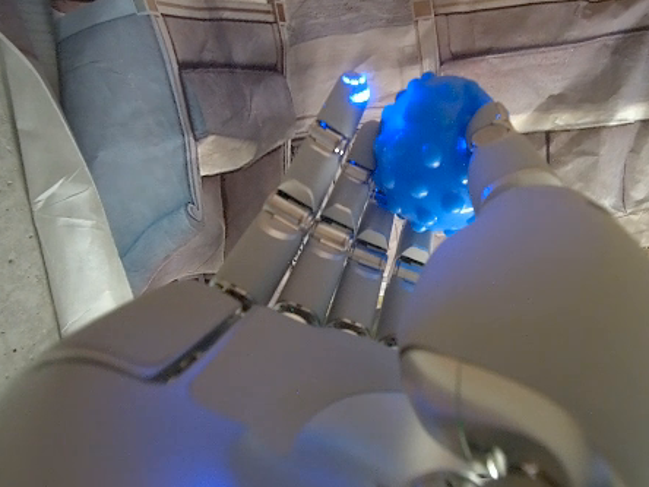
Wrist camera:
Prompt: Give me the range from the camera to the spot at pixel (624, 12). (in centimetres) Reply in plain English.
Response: The spot at pixel (624, 12) appears at a camera distance of 41.2 centimetres.

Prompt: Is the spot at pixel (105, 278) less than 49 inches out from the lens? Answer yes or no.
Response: Yes.

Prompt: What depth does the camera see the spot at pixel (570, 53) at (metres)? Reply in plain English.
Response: The spot at pixel (570, 53) is at a depth of 0.428 metres.

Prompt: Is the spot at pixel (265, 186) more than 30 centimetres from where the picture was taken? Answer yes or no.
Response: Yes.

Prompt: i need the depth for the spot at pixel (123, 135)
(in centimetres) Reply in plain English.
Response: The distance between the lens and the spot at pixel (123, 135) is 49.5 centimetres.

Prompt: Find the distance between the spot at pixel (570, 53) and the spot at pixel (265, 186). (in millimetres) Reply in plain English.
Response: Measured point to point, the spot at pixel (570, 53) and the spot at pixel (265, 186) are 493 millimetres apart.

